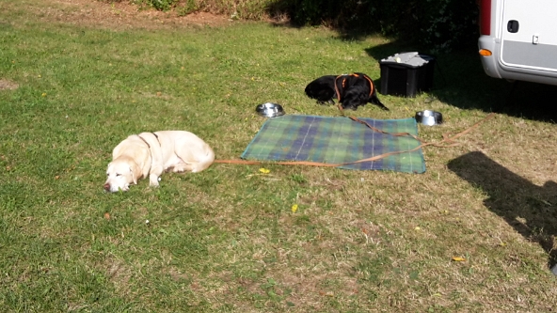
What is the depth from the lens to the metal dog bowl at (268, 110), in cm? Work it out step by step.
Opposite edges: (255, 110), (284, 110)
True size across the line of sight ≈ 31.0 cm
Size in the image = 284 - 255 = 29 px
Focal length ≈ 680 px
Distance = focal length * true size / size in the image = 680 * 31.0 / 29 = 726.9 cm
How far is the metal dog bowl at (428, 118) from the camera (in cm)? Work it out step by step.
Opposite edges: (414, 116), (442, 119)
True size across the line of sight ≈ 29.9 cm
Size in the image = sqrt((442 - 414)^2 + (119 - 116)^2) = 28 px
Distance = focal length * true size / size in the image = 680 * 29.9 / 28 = 726.1 cm
